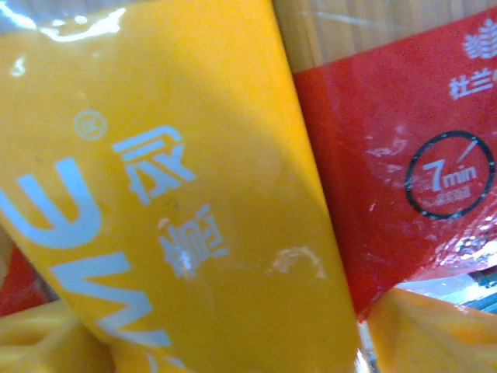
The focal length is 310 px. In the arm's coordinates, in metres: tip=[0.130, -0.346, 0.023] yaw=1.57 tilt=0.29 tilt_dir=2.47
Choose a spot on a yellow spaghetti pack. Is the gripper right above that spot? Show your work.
Yellow spaghetti pack: at (171, 194)
Where the gripper would land: (246, 303)
Error right in the image ≈ -0.019 m
Error up in the image ≈ 0.041 m
Image right, in the arm's axes = (cos(yaw), sin(yaw)) = (cos(1.57), sin(1.57)) = (0.001, 1.000)
Image up, in the arm's axes = (-sin(yaw), cos(yaw)) = (-1.000, 0.001)
Move = error right · image right + error up · image up = -0.019 · (0.001, 1.000) + 0.041 · (-1.000, 0.001) = (-0.041, -0.019) m
New position = tip + move = (0.130, -0.346) + (-0.041, -0.019) = (0.089, -0.365) m
Length of the move = √((-0.041)² + (-0.019)²) = 0.045 m
Lined up (within 0.02 m)? 0.045 ≥ 0.02, so no
